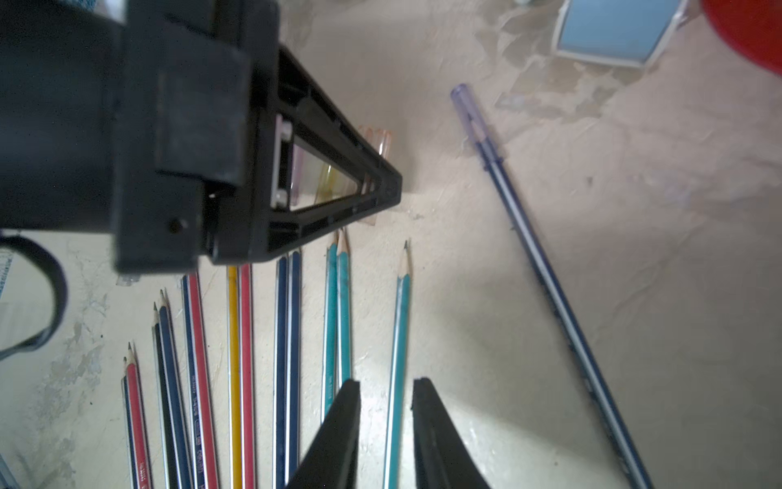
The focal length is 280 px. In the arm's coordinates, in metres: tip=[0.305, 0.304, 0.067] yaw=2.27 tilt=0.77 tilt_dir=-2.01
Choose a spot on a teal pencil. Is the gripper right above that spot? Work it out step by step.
Teal pencil: at (403, 277)
Going straight down, the gripper lands at: (427, 369)
Offset right in the picture: about -0.011 m
Offset up in the picture: about 0.044 m
Picture right, in the arm's axes = (cos(yaw), sin(yaw)) = (cos(2.27), sin(2.27)) = (-0.644, 0.765)
Picture up, in the arm's axes = (-sin(yaw), cos(yaw)) = (-0.765, -0.644)
Move = offset right * picture right + offset up * picture up = -0.011 * (-0.644, 0.765) + 0.044 * (-0.765, -0.644) = (-0.027, -0.037) m
Target = tip + move = (0.305, 0.304) + (-0.027, -0.037) = (0.278, 0.267) m
Distance to move = sqrt((-0.027)^2 + (-0.037)^2) = 0.046 m
Lined up (within 0.02 m)? 0.046 >= 0.02, so no
